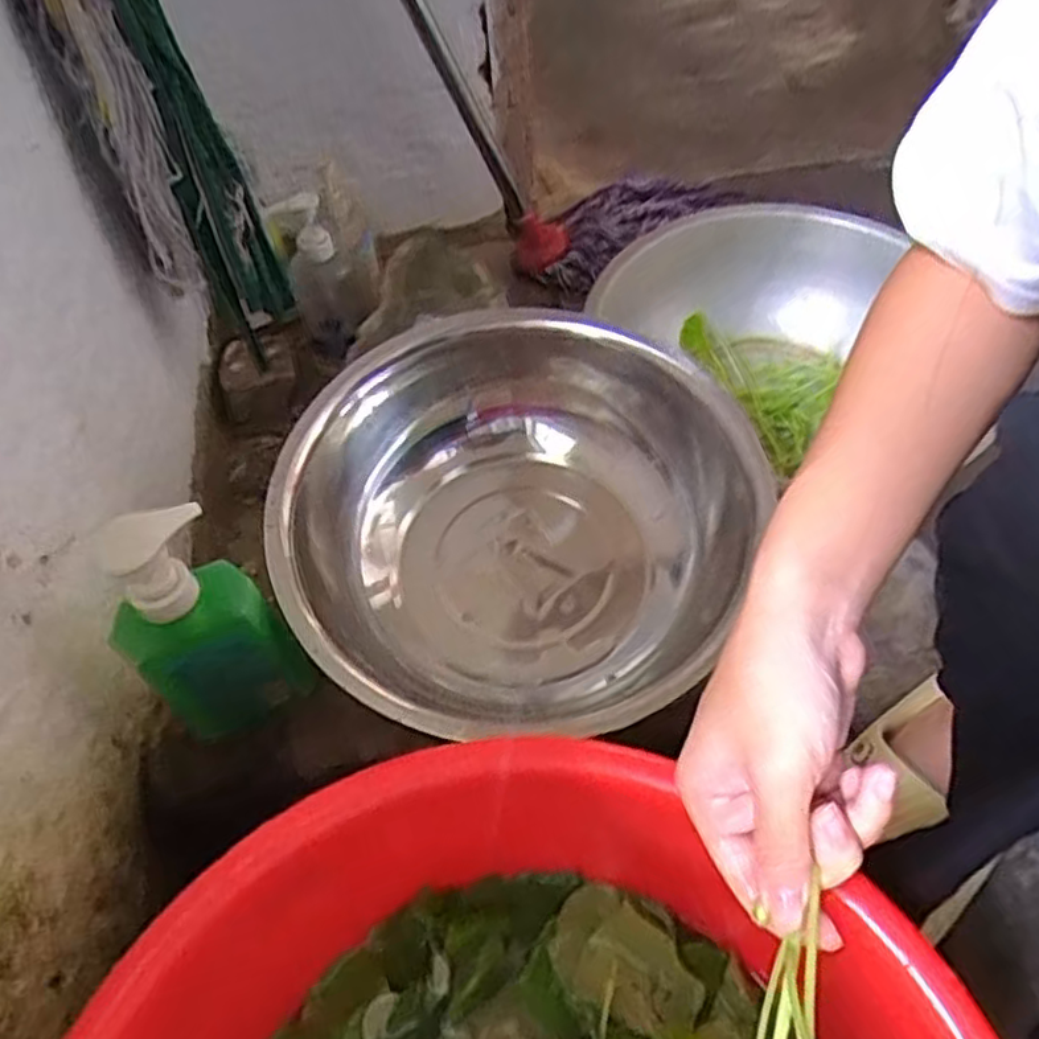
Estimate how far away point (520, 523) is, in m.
0.56
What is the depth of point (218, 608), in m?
0.51
